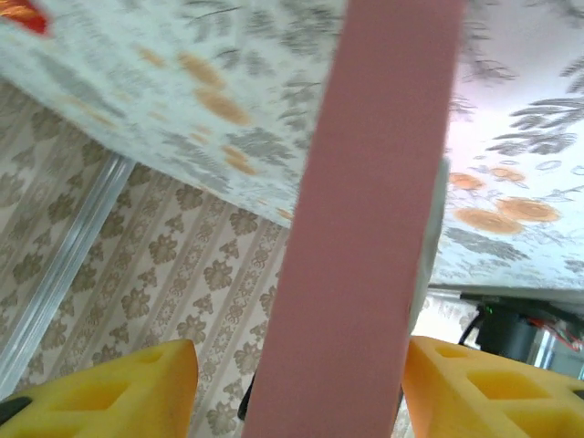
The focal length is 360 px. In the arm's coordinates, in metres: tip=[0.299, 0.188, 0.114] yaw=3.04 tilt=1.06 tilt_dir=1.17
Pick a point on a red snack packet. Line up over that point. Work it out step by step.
Red snack packet: at (37, 20)
Going straight down, the gripper lands at: (451, 36)
Gap right in the picture ≈ -0.173 m
Gap up in the picture ≈ -0.055 m, after correcting for the viewing angle (in raw pixels, the point is above the landing spot)
Picture right, in the arm's axes = (cos(yaw), sin(yaw)) = (cos(3.04), sin(3.04)) = (-0.995, 0.101)
Picture up, in the arm's axes = (-sin(yaw), cos(yaw)) = (-0.101, -0.995)
Move = gap right × picture right + gap up × picture up = -0.173 × (-0.995, 0.101) + (-0.055) × (-0.101, -0.995) = (0.178, 0.037) m
Goal = tip + move = (0.299, 0.188) + (0.178, 0.037) = (0.477, 0.225) m
Length of the move = √(0.178² + 0.037²) = 0.182 m
Lined up already (within 0.02 m)? 0.182 ≥ 0.02, so no
